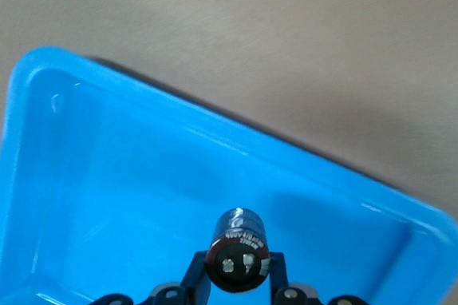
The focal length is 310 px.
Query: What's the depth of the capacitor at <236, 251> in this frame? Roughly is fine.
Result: 14 centimetres
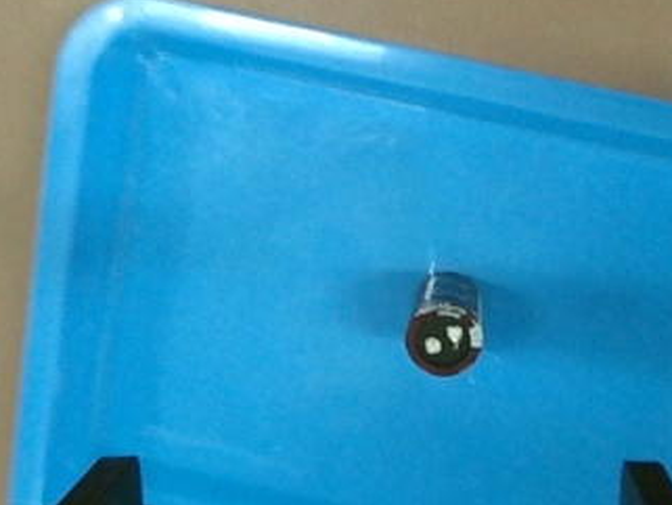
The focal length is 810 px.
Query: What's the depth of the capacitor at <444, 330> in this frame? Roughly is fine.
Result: 31 centimetres
